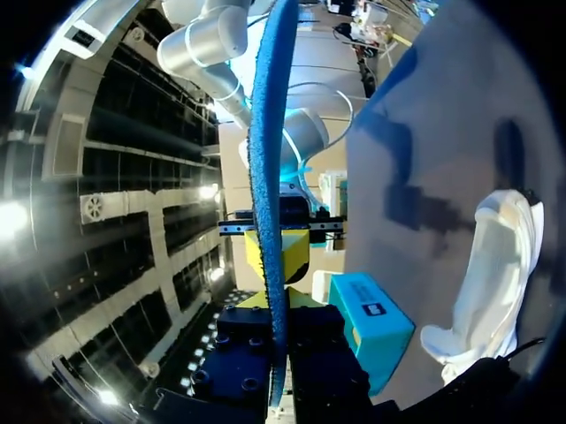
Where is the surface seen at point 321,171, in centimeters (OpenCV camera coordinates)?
(45.4, -50.6, 204.5)

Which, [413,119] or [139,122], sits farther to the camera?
[139,122]

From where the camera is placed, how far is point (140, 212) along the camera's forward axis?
444.9 centimetres

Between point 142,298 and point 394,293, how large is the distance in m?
5.940

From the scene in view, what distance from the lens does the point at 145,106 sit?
3.831m

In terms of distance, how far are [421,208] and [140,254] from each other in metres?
6.046

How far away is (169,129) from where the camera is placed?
16.363 ft

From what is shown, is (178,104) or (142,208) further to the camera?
(178,104)

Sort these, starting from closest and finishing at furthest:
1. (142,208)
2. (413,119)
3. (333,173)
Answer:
1. (413,119)
2. (333,173)
3. (142,208)

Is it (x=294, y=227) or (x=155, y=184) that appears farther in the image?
(x=155, y=184)

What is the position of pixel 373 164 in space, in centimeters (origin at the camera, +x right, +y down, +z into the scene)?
(32.2, -18.1, 57.9)

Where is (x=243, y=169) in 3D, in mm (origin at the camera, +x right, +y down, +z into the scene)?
(-437, -549, 2093)

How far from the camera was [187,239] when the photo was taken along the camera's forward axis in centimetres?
649.1

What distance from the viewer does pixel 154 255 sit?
4829 mm

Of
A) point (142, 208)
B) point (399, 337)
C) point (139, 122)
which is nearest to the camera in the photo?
point (399, 337)

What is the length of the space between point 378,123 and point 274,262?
2.050 ft

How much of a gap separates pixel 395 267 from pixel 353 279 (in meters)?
0.190

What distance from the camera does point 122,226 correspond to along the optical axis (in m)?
3.744

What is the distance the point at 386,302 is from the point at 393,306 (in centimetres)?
2.5

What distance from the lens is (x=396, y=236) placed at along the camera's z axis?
0.435 m

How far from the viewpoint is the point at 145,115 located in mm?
3908

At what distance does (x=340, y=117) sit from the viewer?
1899mm

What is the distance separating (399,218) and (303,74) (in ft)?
7.411
